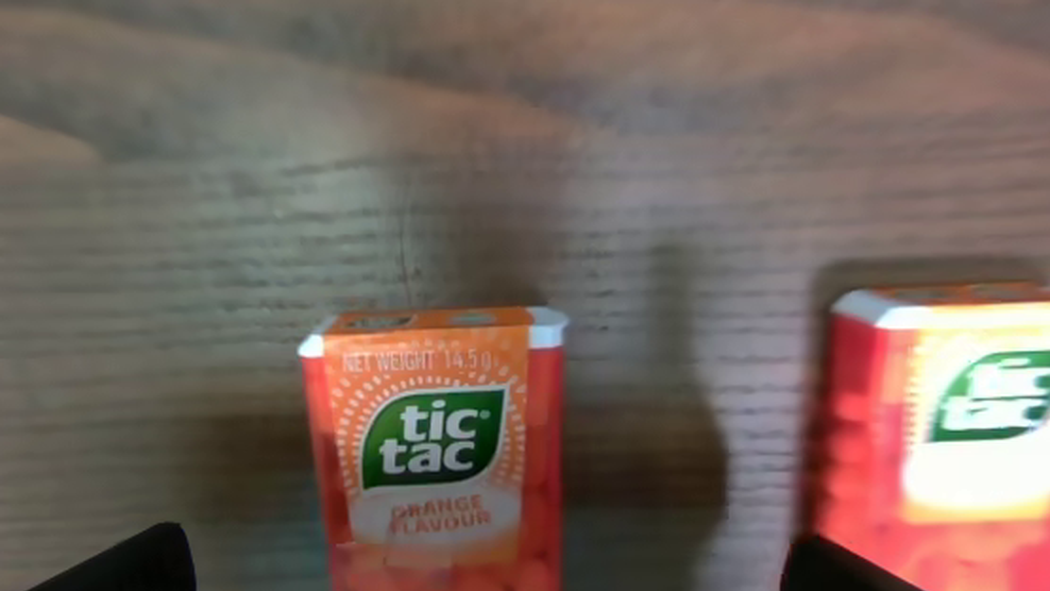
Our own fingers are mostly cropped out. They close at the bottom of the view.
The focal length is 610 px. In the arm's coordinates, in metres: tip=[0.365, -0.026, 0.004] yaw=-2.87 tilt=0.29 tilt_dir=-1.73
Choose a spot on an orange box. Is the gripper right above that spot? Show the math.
Orange box: at (437, 471)
Where the gripper would land: (475, 567)
Gap right in the picture ≈ -0.007 m
Gap up in the picture ≈ 0.017 m
Picture right, in the arm's axes = (cos(yaw), sin(yaw)) = (cos(-2.87), sin(-2.87)) = (-0.963, -0.268)
Picture up, in the arm's axes = (-sin(yaw), cos(yaw)) = (0.268, -0.963)
Move = gap right × picture right + gap up × picture up = -0.007 × (-0.963, -0.268) + 0.017 × (0.268, -0.963) = (0.011, -0.014) m
Goal = tip + move = (0.365, -0.026) + (0.011, -0.014) = (0.376, -0.040) m
Length of the move = √(0.011² + (-0.014)²) = 0.018 m
Lined up (within 0.02 m)? 0.018 < 0.02, so yes
